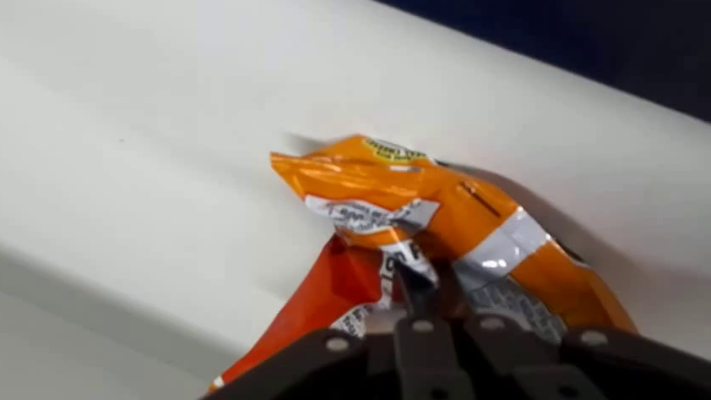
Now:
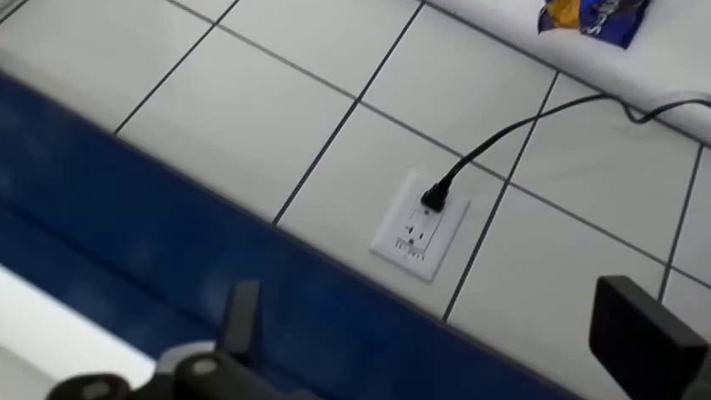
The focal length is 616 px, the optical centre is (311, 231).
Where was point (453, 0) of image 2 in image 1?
out of view
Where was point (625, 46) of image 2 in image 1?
out of view
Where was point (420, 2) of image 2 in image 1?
out of view
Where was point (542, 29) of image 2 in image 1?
out of view
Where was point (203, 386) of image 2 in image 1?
on the gripper
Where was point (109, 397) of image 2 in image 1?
on the gripper
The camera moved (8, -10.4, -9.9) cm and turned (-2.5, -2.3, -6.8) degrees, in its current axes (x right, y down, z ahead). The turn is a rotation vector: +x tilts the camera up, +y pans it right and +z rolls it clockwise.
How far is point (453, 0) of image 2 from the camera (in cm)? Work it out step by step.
Match in image 1: out of view, so can't triangulate
Depth by eye ≈ 81.2 cm
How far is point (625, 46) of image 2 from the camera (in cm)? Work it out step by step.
Match in image 1: out of view, so can't triangulate
Depth by eye ≈ 69.7 cm
